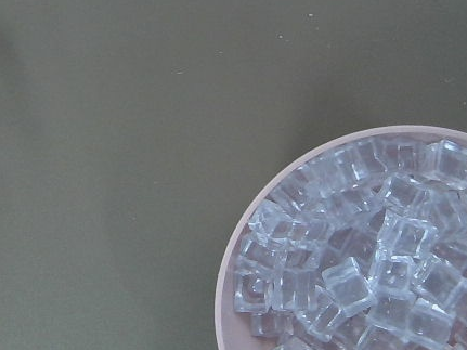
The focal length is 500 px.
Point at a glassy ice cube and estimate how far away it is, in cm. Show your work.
Location: (429, 323)
Opposite edges: (407, 316), (450, 334)
Size in the image = √((450 − 407)² + (334 − 316)²) = 47 px
Actual size ≈ 2.6 cm
Distance = focal length × actual size / size in the image = 500 × 2.6 / 47 = 27.7 cm
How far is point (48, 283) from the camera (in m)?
0.367
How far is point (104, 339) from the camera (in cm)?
36.8
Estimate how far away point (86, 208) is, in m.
0.363
